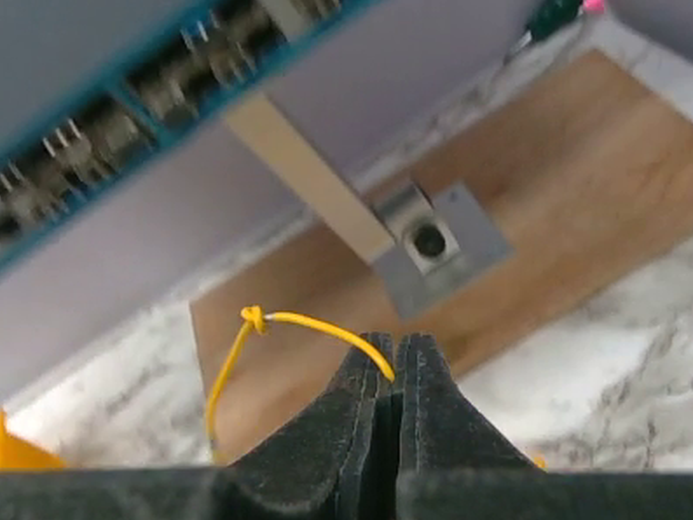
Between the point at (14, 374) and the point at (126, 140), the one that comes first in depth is the point at (126, 140).
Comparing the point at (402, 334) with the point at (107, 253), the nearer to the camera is the point at (402, 334).
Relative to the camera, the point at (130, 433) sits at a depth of 61cm.
